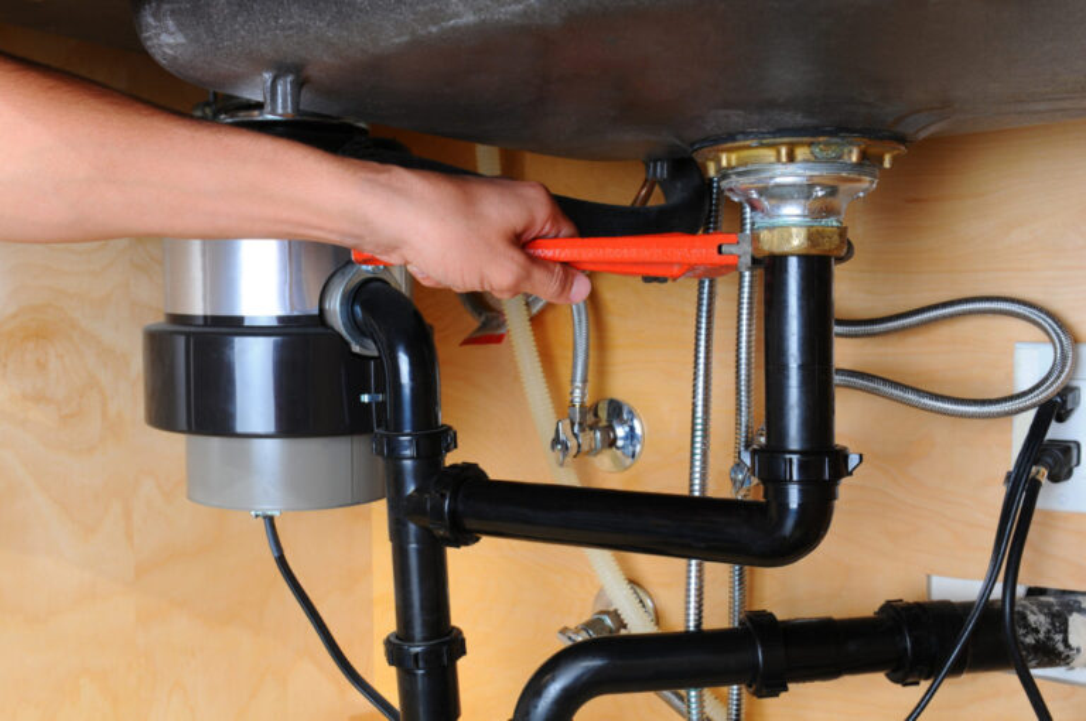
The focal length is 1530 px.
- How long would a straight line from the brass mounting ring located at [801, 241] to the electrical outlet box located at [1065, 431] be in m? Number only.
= 0.271
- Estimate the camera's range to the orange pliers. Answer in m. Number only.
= 0.846
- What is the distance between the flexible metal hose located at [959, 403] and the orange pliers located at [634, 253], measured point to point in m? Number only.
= 0.278
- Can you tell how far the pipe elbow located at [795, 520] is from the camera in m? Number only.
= 0.842
